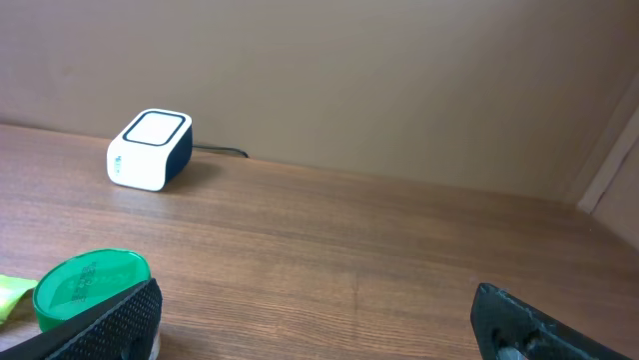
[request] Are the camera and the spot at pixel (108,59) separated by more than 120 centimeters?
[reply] no
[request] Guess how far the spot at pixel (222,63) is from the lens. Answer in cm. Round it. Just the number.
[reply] 56
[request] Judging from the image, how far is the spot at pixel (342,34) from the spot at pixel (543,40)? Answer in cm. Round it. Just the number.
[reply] 33
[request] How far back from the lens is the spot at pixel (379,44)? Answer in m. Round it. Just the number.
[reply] 0.54
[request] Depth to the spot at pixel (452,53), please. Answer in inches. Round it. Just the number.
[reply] 21
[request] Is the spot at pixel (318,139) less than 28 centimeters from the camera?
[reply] no
